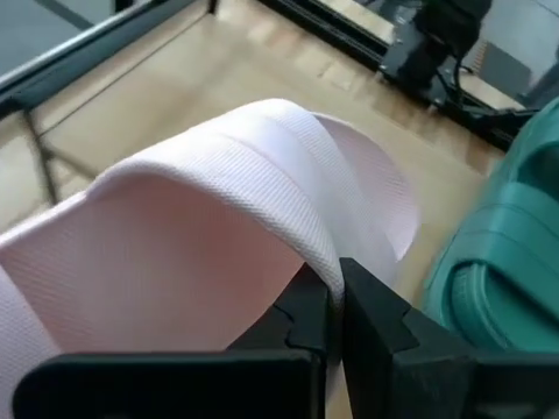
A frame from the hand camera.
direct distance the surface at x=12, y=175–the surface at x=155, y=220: 33 cm
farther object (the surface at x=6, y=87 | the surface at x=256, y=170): the surface at x=6, y=87
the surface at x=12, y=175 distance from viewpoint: 38 cm
